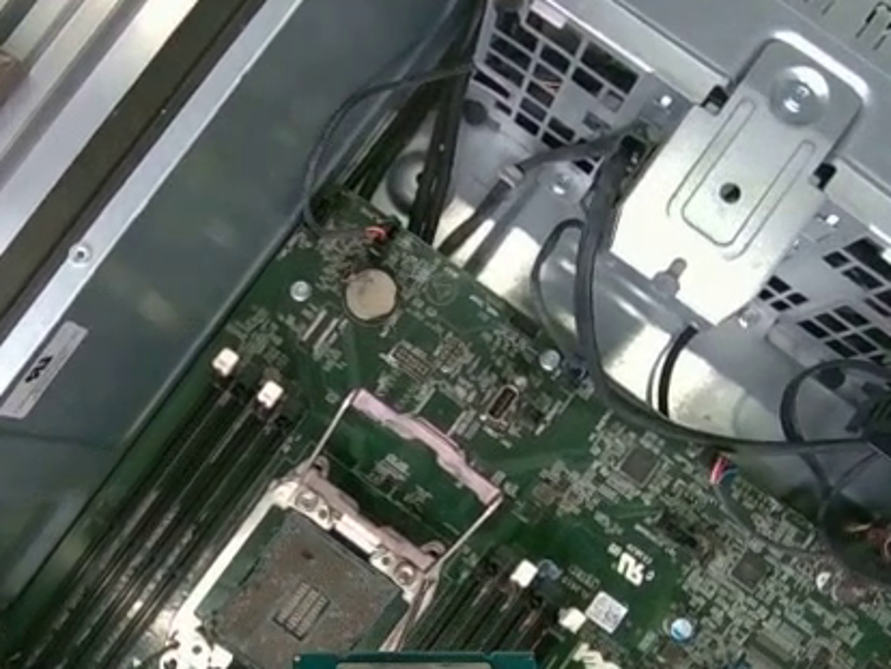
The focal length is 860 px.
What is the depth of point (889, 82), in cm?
25.4
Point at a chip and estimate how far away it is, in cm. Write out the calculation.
Position in the image: (310, 596)
Edge pixels: (254, 668), (347, 549)
Apparent size = sqrt((347 - 254)^2 + (668 - 549)^2) = 151 px
Actual size: about 5.7 cm
Depth = focal length * actual size / apparent size = 860 * 5.7 / 151 = 32.5 cm
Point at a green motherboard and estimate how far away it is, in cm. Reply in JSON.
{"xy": [698, 650], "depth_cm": 32.6}
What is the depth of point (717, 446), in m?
0.32
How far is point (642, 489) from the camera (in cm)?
33.0
